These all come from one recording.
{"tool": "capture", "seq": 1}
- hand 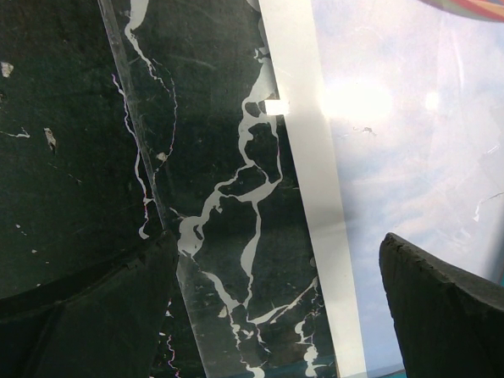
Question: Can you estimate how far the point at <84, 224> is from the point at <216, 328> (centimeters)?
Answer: 8.4

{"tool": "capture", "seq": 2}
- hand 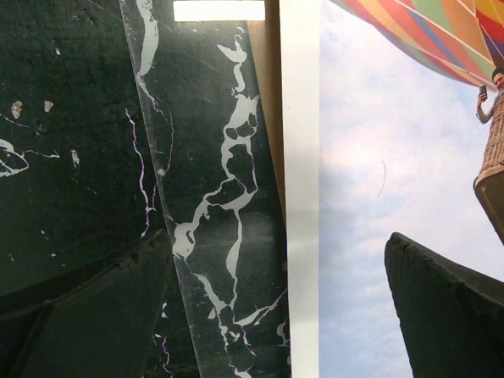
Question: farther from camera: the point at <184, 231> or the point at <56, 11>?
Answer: point at <184, 231>

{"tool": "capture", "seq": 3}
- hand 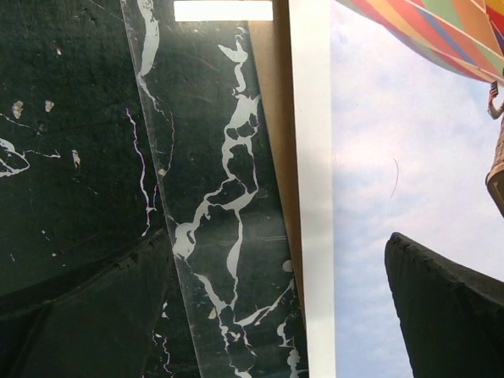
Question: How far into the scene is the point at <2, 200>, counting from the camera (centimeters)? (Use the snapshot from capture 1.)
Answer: 13.9

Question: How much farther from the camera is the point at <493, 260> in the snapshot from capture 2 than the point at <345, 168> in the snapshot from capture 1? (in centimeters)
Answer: 5.9

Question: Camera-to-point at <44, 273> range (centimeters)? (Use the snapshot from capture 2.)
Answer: 18.4

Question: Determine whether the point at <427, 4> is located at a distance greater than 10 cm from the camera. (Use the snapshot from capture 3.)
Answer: Yes

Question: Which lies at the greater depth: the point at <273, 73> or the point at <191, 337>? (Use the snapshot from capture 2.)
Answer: point at <191, 337>

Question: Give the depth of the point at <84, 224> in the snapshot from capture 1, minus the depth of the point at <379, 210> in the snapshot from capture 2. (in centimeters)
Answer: -3.7

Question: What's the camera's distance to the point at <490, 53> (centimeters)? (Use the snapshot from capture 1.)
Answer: 13.4

